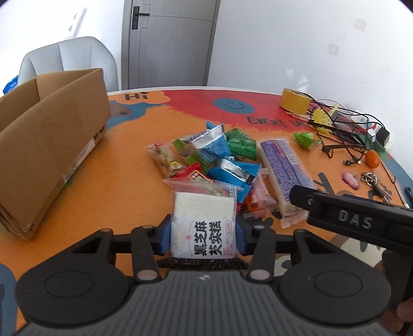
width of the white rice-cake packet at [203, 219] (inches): 1.7
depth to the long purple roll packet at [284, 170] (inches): 8.1
